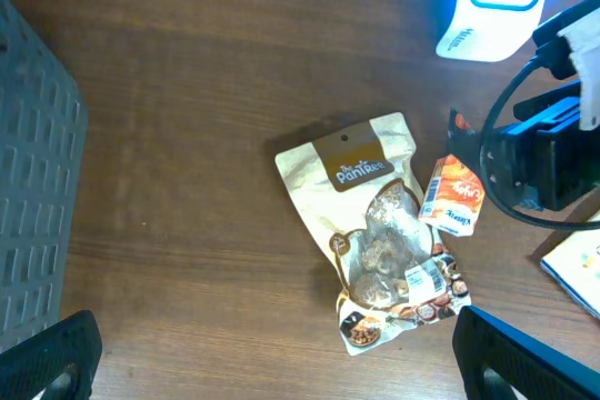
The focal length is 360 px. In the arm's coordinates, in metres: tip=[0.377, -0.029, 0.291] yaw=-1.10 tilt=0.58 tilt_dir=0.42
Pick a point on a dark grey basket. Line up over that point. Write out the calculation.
Dark grey basket: pixel (6, 117)
Where the gripper would land: (267, 266)
Offset right in the picture ≈ -0.189 m
Offset up in the picture ≈ 0.110 m
Picture right, in the arm's axes = (cos(yaw), sin(yaw)) = (cos(-1.10), sin(-1.10)) = (0.454, -0.891)
Picture up, in the arm's axes = (-sin(yaw), cos(yaw)) = (0.891, 0.454)
Move = offset right * picture right + offset up * picture up = -0.189 * (0.454, -0.891) + 0.110 * (0.891, 0.454) = (0.012, 0.218) m
New position = tip + move = (0.377, -0.029) + (0.012, 0.218) = (0.389, 0.189) m
Distance to move = sqrt(0.012^2 + 0.218^2) = 0.218 m
Already lined up (within 0.02 m)? 0.218 >= 0.02, so no
